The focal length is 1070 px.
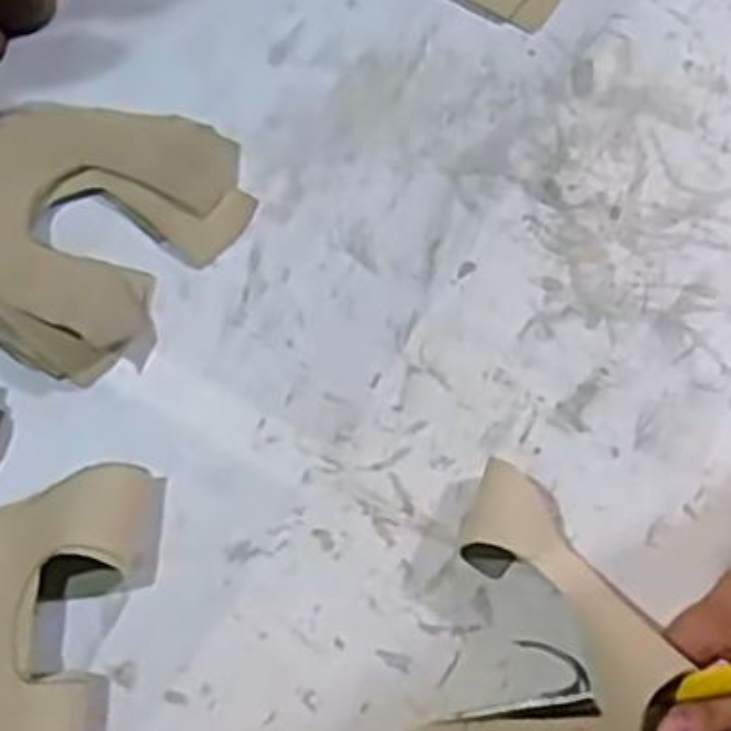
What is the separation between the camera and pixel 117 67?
0.709 m

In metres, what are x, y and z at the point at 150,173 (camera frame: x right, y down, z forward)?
(-0.129, -0.118, 0.669)

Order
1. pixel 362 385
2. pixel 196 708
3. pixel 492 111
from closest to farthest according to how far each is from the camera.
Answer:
pixel 196 708 → pixel 362 385 → pixel 492 111

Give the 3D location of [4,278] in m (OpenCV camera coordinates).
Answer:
(-0.203, -0.051, 0.638)

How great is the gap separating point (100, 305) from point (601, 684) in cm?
34.7

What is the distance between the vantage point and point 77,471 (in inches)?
23.42

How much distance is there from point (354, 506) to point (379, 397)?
63 mm

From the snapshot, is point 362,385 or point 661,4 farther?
point 661,4

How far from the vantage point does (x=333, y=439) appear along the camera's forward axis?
591 millimetres

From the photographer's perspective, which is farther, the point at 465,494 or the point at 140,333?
the point at 140,333

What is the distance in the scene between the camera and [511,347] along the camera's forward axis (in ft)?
1.953

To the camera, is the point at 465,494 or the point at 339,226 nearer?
the point at 465,494

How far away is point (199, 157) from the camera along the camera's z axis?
2.214 feet

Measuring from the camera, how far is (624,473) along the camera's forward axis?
0.556 metres

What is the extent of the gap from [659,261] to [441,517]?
195mm

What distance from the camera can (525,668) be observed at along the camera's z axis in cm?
52.0

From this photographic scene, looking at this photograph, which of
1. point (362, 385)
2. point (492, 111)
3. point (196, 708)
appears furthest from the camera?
point (492, 111)

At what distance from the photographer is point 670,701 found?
0.443 meters

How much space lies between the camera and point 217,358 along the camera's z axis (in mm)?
621

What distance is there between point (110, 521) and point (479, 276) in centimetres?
24.0

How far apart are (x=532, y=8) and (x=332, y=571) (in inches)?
15.24

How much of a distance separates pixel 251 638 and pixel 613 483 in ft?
0.654

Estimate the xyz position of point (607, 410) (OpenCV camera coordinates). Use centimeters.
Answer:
(13.1, 2.4, 57.0)
